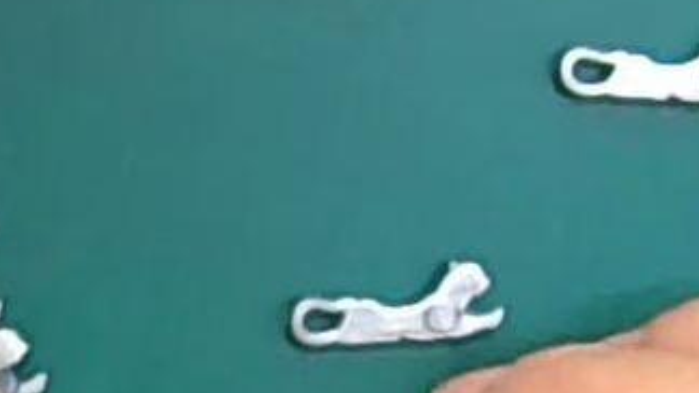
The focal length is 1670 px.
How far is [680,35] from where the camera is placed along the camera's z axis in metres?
0.234

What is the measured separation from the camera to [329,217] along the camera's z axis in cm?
22.7

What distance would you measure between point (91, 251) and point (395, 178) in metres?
0.042

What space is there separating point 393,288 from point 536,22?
41 mm

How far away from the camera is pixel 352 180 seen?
0.746ft

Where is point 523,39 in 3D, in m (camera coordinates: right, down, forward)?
(0.024, -0.021, 0.230)

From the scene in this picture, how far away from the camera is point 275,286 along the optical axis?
8.88 inches

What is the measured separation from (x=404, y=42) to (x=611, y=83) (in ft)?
0.096

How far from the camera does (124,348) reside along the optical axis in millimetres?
221

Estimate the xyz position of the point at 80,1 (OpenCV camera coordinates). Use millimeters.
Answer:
(-35, -26, 217)

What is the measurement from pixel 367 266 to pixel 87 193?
39 millimetres

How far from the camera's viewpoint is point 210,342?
0.735 ft

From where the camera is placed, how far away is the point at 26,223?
21.7 centimetres

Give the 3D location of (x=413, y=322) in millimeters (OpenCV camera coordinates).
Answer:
(8, 17, 227)

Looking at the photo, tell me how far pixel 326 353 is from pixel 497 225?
1.14 inches

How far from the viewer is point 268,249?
0.225 m

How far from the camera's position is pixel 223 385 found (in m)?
0.225

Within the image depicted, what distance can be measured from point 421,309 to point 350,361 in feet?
0.039
